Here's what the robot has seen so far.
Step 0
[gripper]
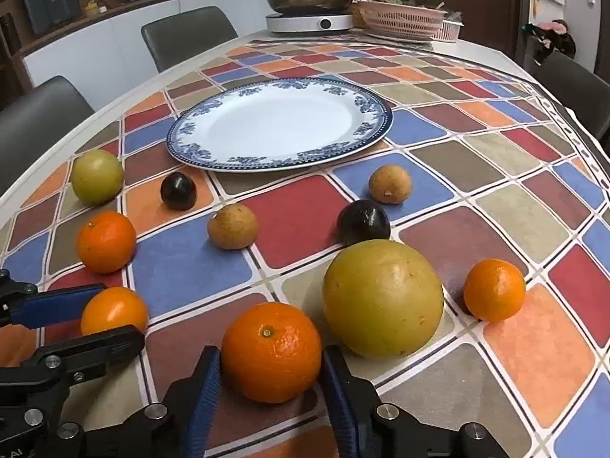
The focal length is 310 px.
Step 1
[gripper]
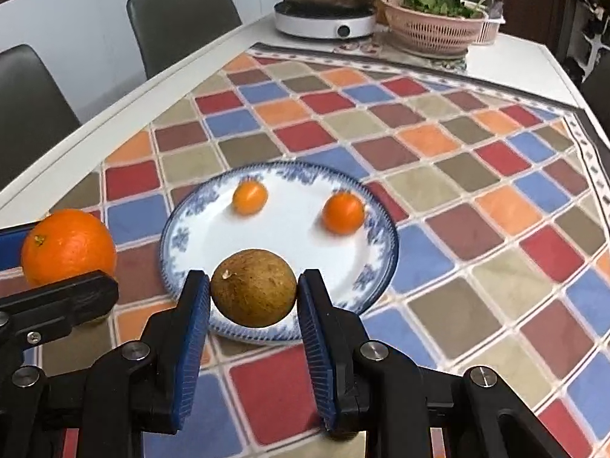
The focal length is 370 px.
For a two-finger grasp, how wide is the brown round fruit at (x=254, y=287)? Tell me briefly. Approximately 2.6cm.
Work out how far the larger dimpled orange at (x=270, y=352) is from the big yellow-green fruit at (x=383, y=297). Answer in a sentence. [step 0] My estimate is 4.3cm.
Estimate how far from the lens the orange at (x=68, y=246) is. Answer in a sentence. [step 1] The camera is 12.2cm from the orange at (x=68, y=246).
